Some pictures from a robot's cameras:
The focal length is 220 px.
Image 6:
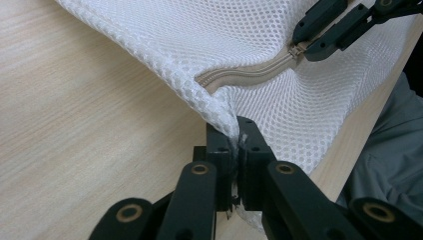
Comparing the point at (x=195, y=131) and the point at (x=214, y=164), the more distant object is the point at (x=195, y=131).
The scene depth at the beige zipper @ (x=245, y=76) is 13.9 cm.
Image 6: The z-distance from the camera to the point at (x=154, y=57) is 9.5 cm.
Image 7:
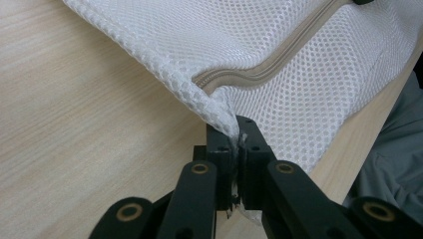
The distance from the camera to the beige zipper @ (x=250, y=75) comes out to 13.0 cm.
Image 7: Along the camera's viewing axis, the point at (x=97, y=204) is 10.4 cm out.
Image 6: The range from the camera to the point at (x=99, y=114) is 12.5 cm.
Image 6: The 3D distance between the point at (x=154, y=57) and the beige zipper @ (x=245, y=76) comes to 6.4 cm.
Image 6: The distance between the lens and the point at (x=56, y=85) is 12.5 cm.
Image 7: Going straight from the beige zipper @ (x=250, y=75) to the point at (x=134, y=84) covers 7.2 cm.
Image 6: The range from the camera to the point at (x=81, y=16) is 10.7 cm.
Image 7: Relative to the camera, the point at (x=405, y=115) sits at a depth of 27.8 cm.
